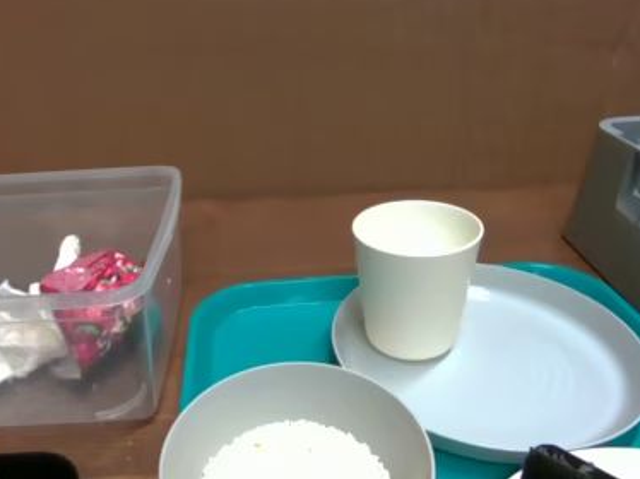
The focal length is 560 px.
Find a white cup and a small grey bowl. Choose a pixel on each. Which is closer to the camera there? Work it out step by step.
White cup: pixel (418, 235), depth ≈ 35.9 cm
Small grey bowl: pixel (288, 390), depth ≈ 30.0 cm
Depths: 30.0 < 35.9
Closer to the camera: small grey bowl
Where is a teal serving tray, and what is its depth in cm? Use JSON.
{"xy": [262, 322], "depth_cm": 41.0}
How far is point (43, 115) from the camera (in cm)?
59.8
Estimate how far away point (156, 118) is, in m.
0.593
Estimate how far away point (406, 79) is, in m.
0.562
